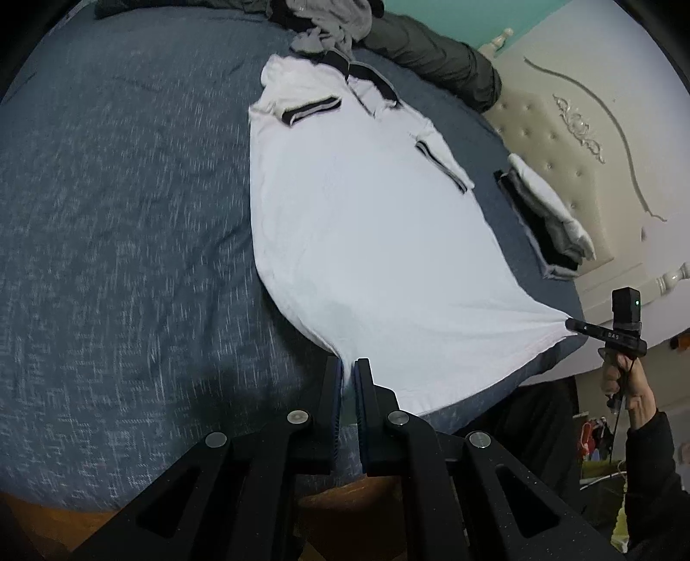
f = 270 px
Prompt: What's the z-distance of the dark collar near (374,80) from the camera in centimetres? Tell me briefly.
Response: Around 52.5 cm.

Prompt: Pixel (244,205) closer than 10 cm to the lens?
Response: no

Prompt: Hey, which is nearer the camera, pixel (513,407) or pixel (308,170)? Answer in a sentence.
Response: Pixel (308,170) is closer to the camera.

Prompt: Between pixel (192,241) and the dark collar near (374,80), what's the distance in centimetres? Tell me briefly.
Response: Looks like 63.5 cm.

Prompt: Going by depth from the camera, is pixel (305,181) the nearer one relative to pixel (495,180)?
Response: yes

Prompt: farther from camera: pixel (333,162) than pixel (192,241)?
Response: yes

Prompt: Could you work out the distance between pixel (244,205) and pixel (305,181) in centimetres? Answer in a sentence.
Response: I get 8.6 cm.

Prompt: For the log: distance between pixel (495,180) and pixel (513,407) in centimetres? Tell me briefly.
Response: Straight line: 65.3 cm.

